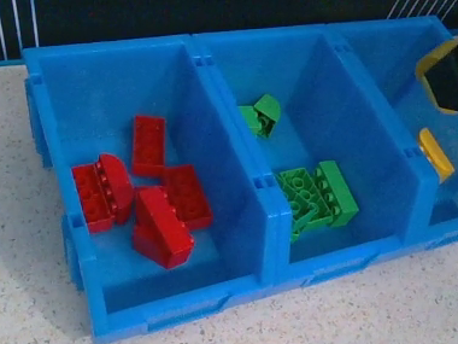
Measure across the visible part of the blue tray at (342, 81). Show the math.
Physical span ≈ 24.9 cm
Edge pixels: (258, 30), (325, 279)
Apparent span = √((325 - 258)² + (279 - 30)²) = 258 px
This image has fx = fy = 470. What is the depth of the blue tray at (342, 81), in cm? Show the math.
Distance = focal length × physical span / apparent span = 470 × 24.9 / 258 = 45.4 cm
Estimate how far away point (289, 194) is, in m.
0.463
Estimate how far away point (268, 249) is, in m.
0.371
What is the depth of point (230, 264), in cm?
43.4
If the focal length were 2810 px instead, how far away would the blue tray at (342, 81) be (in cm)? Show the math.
Distance = focal length × physical span / apparent span = 2810 × 24.9 / 258 = 271.2 cm
